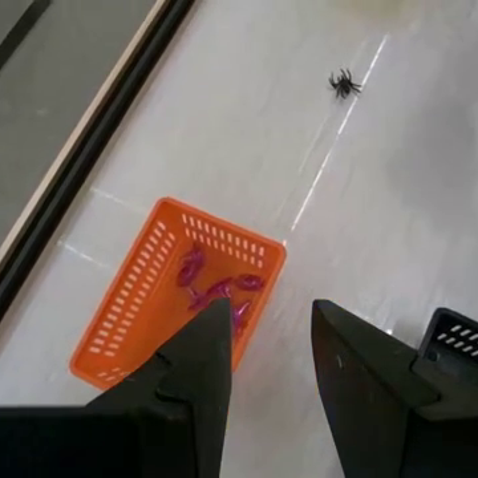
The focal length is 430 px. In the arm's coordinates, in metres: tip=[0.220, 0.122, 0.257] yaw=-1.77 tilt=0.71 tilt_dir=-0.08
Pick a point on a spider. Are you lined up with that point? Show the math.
Spider: pixel (345, 82)
Where the gripper would land, going straight down: (280, 376)
Offset right in the picture ≈ 0.077 m
Offset up in the picture ≈ 0.281 m
Picture right, in the arm's axes = (cos(yaw), sin(yaw)) = (cos(-1.77), sin(-1.77)) = (-0.198, -0.980)
Picture up, in the arm's axes = (-sin(yaw), cos(yaw)) = (0.980, -0.198)
Move = offset right * picture right + offset up * picture up = 0.077 * (-0.198, -0.980) + 0.281 * (0.980, -0.198) = (0.260, -0.131) m
New position = tip + move = (0.220, 0.122) + (0.260, -0.131) = (0.480, -0.009) m
Distance to move = sqrt(0.260^2 + (-0.131)^2) = 0.291 m
Lined up (within 0.02 m)? 0.291 >= 0.02, so no
